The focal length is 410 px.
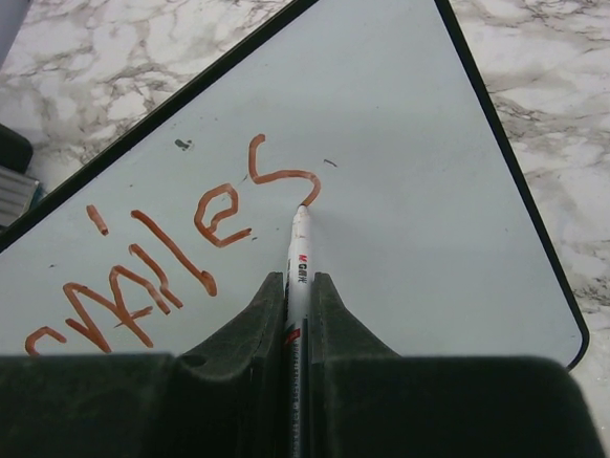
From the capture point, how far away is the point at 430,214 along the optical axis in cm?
18.8

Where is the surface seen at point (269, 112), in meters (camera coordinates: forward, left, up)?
(0.168, 0.014, 0.047)

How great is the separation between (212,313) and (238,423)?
150 millimetres

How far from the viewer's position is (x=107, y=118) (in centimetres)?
52.4

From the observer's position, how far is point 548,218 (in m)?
0.332

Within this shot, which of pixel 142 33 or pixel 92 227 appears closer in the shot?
pixel 92 227

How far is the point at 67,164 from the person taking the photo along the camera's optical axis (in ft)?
1.717

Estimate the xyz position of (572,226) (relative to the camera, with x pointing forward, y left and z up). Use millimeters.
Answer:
(324, -217, 2)

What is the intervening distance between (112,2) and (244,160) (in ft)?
1.866

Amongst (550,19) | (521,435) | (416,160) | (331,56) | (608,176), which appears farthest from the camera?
(550,19)

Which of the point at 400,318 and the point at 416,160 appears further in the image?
the point at 400,318

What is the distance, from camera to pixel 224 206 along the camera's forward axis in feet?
0.571

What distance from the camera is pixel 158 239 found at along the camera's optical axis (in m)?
0.171

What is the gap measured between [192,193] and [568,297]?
0.207 meters

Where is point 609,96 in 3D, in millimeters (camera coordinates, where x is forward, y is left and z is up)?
(344, -264, 115)

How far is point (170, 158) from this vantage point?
0.526 ft

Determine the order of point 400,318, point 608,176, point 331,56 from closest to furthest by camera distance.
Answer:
1. point 331,56
2. point 400,318
3. point 608,176

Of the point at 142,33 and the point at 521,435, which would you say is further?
the point at 142,33

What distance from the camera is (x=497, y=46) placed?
15.32 inches

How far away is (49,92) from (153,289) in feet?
1.745

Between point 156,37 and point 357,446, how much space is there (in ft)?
1.995

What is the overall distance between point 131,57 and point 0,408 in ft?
1.968

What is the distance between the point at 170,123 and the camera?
0.510ft
